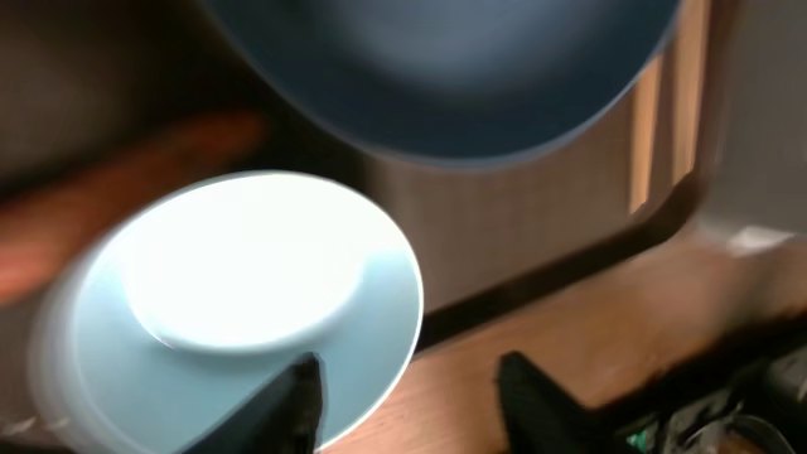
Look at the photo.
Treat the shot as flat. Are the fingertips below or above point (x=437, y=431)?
Above
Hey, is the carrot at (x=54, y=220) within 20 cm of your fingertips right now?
Yes
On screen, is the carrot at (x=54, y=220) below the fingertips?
No
